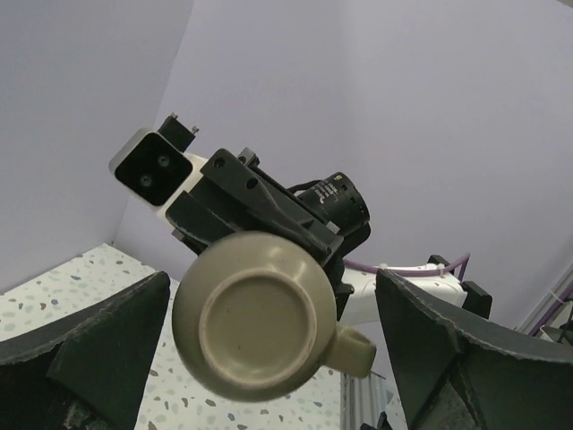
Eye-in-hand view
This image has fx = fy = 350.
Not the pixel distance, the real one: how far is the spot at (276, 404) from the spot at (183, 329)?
The distance is about 68.2 cm.
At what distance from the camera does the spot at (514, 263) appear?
80.0 cm or so.
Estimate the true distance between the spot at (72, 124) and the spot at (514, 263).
About 96.6 cm, straight-line.
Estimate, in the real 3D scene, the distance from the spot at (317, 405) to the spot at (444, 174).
Roughly 57.9 cm in a straight line.
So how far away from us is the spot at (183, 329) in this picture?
Roughly 11.6 cm.
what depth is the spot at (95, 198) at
I'd say 78.7 cm.
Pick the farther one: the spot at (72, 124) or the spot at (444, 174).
That's the spot at (444, 174).
